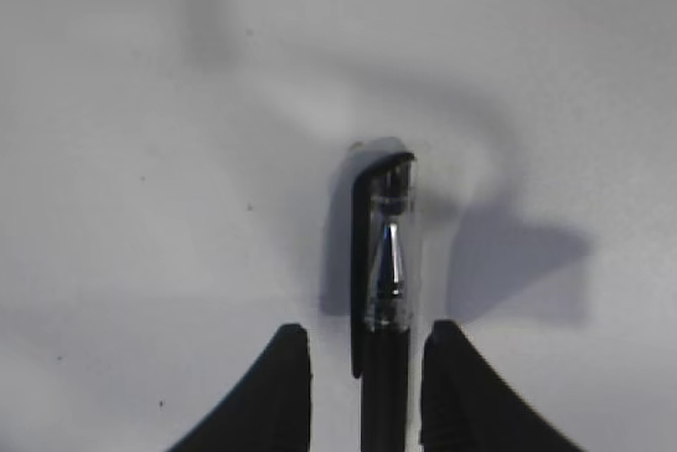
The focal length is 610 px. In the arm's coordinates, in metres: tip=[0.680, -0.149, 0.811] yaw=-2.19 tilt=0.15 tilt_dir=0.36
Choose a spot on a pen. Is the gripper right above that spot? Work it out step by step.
Pen: at (384, 348)
Where the gripper would land: (365, 317)
Offset right in the image ≈ 0.005 m
Offset up in the image ≈ -0.007 m
Image right, in the arm's axes = (cos(yaw), sin(yaw)) = (cos(-2.19), sin(-2.19)) = (-0.580, -0.814)
Image up, in the arm's axes = (-sin(yaw), cos(yaw)) = (0.814, -0.580)
Move = offset right × image right + offset up × image up = 0.005 × (-0.580, -0.814) + (-0.007) × (0.814, -0.580) = (-0.009, 0.000) m
New position = tip + move = (0.680, -0.149) + (-0.009, 0.000) = (0.671, -0.149) m
Distance to move = √((-0.009)² + 0.000²) = 0.009 m
Lined up (within 0.02 m)? 0.009 < 0.02, so yes
